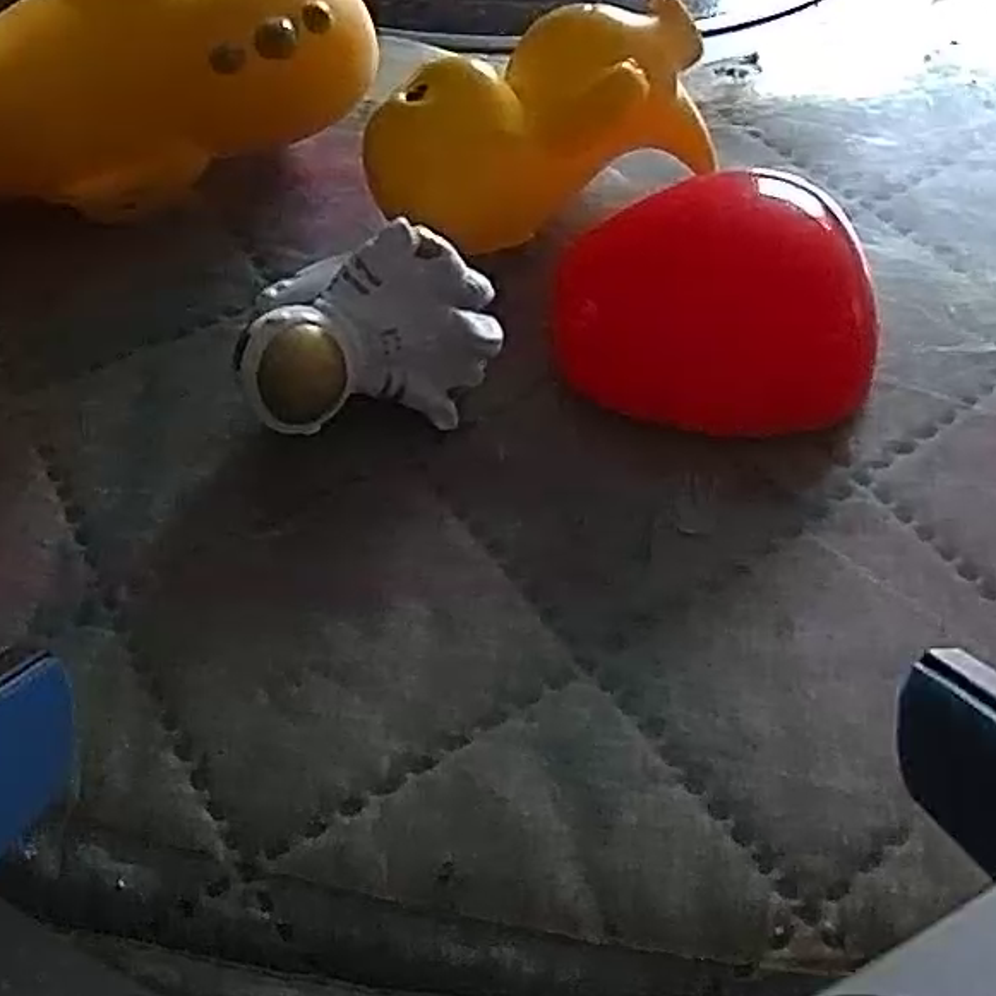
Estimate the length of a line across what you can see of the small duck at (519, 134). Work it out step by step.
Physical size ≈ 7.1 cm
Edge pixels: (371, 192), (689, 70)
Size in pixels = √((689 - 371)² + (192 - 70)²) = 341 px
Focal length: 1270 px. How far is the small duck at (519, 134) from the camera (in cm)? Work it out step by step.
Distance = focal length · physical size / size in pixels = 1270 · 7.1 / 341 = 26.4 cm
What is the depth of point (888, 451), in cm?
21.8
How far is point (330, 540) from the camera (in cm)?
20.7
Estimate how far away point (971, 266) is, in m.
0.26
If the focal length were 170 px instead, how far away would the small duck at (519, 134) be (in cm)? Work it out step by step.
Distance = focal length · physical size / size in pixels = 170 · 7.1 / 341 = 3.5 cm
